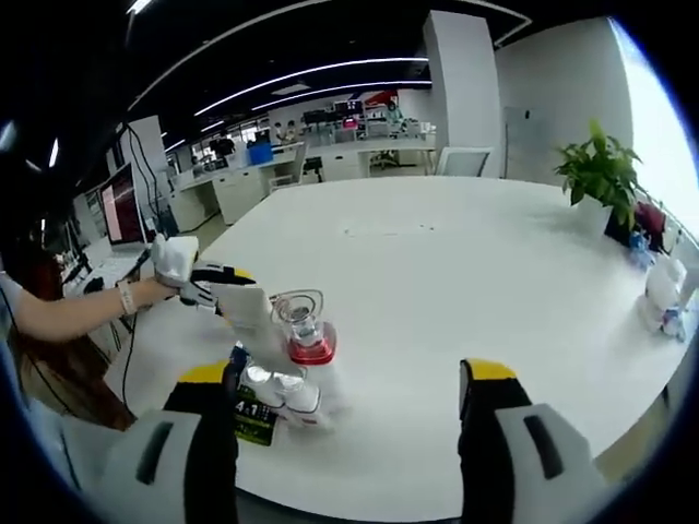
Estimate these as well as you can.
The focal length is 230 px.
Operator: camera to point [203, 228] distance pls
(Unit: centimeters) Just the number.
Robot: 313.7
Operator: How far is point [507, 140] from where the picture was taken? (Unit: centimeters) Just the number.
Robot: 223.9
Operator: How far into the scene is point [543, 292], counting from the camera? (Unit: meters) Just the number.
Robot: 0.320
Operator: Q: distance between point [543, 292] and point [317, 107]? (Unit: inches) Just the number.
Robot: 230.5
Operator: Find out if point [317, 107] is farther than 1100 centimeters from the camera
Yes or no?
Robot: no
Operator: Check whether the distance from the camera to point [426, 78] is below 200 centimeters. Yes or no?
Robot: no
